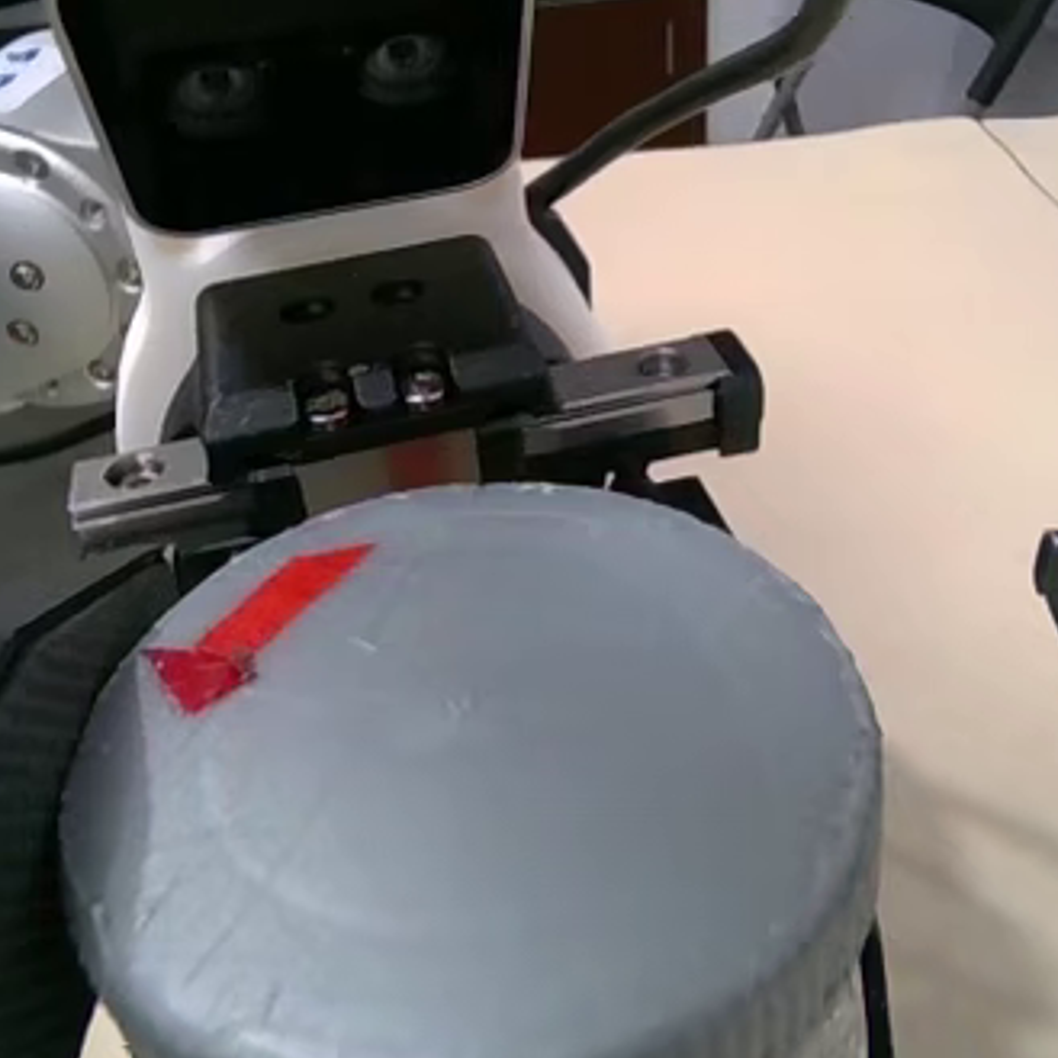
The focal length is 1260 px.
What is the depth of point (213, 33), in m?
0.112
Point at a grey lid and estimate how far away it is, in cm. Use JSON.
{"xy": [487, 898], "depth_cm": 6.5}
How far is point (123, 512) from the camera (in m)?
0.134
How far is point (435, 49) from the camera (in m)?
0.123
